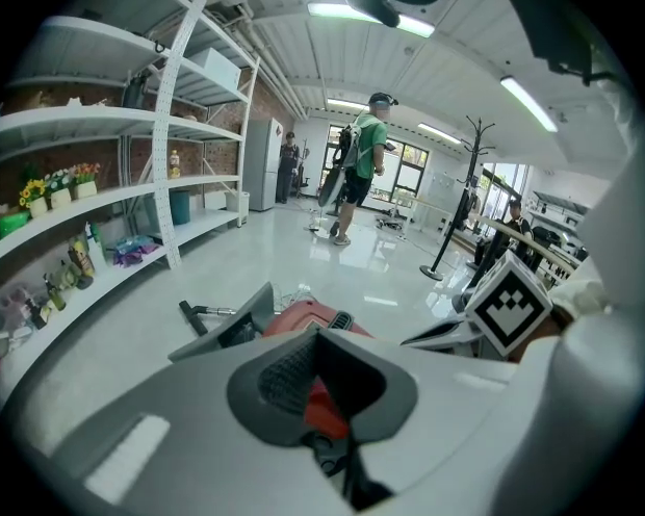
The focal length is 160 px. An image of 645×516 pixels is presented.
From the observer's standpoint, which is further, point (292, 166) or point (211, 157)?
point (292, 166)

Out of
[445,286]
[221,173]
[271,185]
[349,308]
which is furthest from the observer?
[271,185]

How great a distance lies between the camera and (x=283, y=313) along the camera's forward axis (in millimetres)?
287

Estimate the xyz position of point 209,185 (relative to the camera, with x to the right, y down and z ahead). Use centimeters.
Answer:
(-152.4, -98.3, 174.5)

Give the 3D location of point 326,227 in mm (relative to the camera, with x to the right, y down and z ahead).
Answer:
(55, -461, 2332)

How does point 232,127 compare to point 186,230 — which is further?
point 232,127

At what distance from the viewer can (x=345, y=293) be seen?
3.405 ft

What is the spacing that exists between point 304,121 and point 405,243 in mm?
4703

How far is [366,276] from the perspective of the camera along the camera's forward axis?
1291 millimetres

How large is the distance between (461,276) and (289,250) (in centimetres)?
215.2

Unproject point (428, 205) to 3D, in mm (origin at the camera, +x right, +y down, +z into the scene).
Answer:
(2028, -1006, 2627)

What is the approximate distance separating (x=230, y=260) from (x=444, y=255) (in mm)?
3018

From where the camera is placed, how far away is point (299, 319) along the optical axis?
27.8cm

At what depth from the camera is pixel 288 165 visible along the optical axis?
308.4 cm

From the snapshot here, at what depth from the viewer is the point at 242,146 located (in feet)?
4.32

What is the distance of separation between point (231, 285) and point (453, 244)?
14.842 ft

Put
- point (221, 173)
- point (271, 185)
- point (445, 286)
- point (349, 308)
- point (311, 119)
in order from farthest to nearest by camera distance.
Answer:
point (311, 119), point (271, 185), point (221, 173), point (445, 286), point (349, 308)

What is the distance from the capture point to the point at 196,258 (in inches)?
40.90

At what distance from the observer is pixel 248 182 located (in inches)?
86.97

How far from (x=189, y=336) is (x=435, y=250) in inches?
128.74

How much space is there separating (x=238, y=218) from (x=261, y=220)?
473mm

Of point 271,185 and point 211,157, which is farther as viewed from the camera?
point 271,185

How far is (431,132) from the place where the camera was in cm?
339.8
